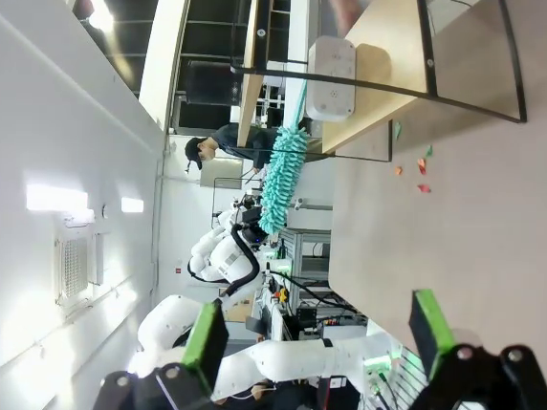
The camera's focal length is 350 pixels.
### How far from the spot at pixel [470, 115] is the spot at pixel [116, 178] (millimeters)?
3749 millimeters.

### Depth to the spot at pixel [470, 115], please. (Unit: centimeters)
45.4 centimeters.

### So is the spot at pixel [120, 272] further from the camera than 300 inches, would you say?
No.

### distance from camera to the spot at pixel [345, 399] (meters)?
1.923 meters.

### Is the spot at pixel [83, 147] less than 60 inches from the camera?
No.

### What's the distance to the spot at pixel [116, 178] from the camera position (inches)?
141.4 inches.

